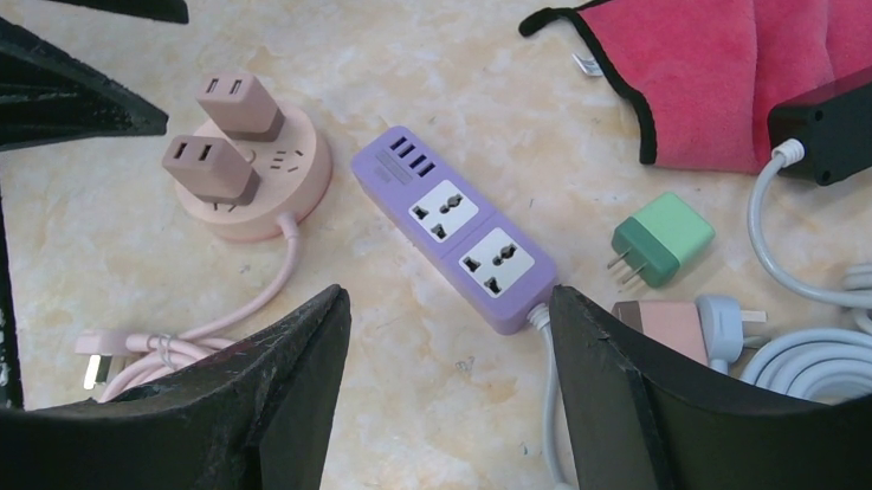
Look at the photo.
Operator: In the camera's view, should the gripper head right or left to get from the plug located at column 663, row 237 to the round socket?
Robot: left
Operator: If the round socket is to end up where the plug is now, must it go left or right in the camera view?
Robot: right
